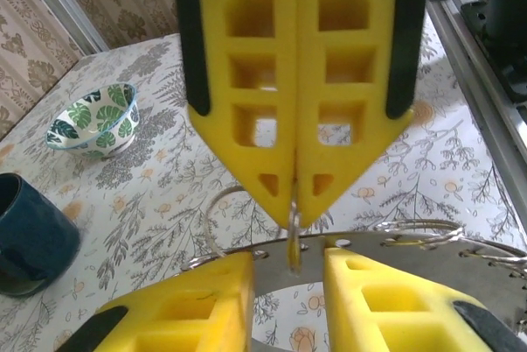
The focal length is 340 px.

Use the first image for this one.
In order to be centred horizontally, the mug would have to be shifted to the right.
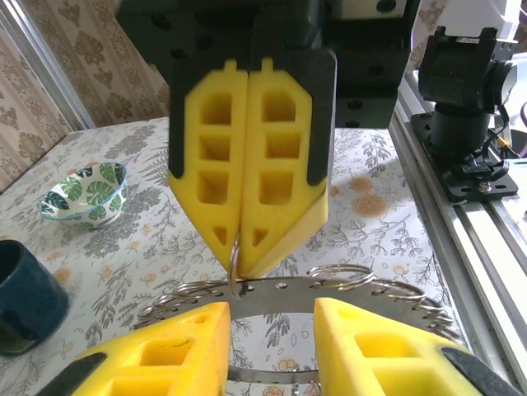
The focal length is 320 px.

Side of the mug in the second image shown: left.
